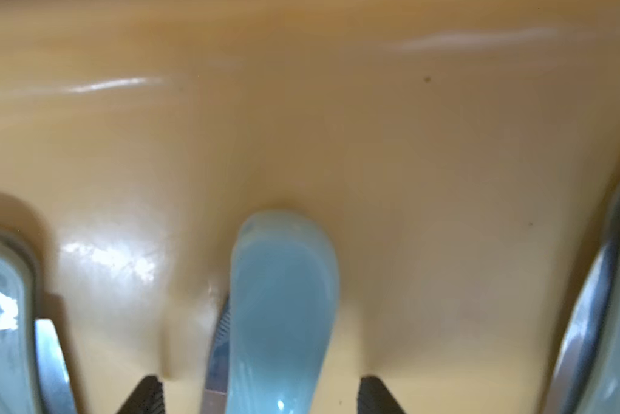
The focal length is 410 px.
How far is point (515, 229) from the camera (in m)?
0.09
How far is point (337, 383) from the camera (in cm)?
10.6
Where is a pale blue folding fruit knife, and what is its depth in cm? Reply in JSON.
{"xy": [268, 351], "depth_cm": 8.8}
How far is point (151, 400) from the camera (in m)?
0.09
